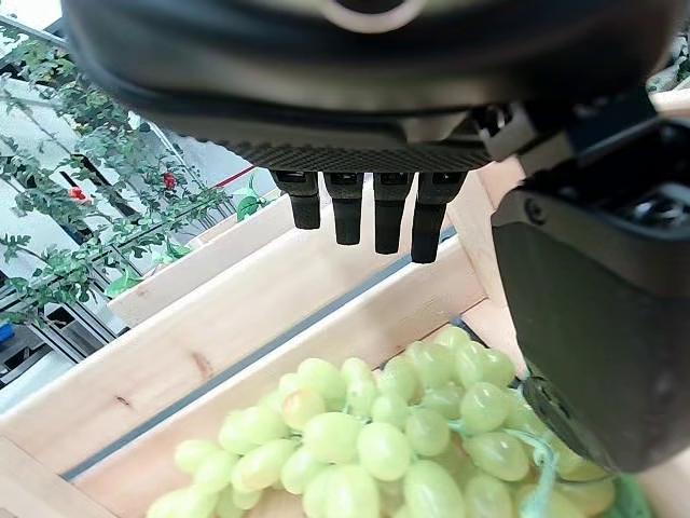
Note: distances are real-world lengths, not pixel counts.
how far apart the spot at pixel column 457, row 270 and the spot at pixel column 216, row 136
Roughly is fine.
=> approximately 207 millimetres
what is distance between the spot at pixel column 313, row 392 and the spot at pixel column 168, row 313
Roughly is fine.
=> approximately 125 millimetres
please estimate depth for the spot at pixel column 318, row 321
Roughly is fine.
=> approximately 239 millimetres
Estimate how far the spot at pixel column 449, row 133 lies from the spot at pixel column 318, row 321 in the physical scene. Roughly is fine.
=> approximately 195 millimetres
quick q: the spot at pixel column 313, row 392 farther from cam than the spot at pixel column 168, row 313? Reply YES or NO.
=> NO
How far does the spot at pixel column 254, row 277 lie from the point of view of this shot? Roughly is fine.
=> approximately 223 millimetres
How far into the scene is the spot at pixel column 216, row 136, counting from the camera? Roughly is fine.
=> approximately 59 millimetres
